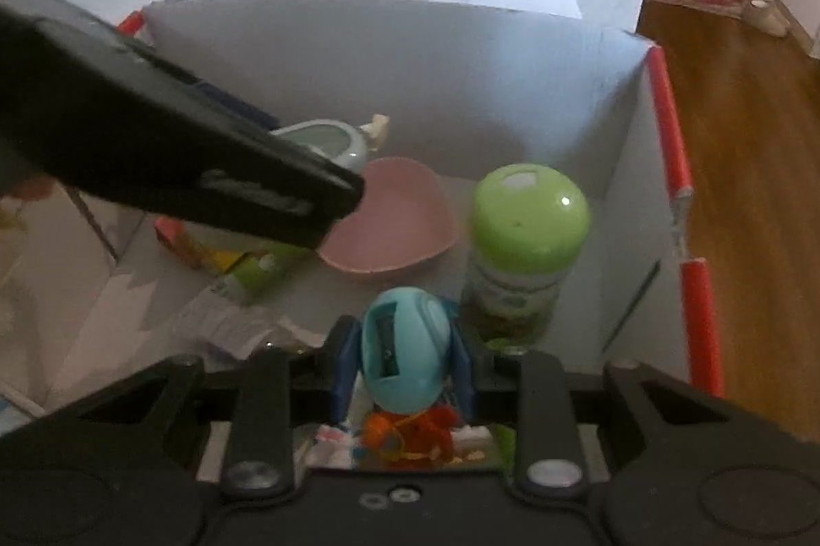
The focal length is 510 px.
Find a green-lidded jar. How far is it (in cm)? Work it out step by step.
Pixel: (529, 215)
Edge pixels: (472, 248), (572, 265)
Apparent span = √((572 − 472)² + (265 − 248)²) = 101 px
Real span ≈ 3.7 cm
Distance = focal length × real span / apparent span = 510 × 3.7 / 101 = 18.7 cm
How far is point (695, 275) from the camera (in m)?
0.13
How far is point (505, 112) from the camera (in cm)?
25.9
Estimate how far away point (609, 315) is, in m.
0.22
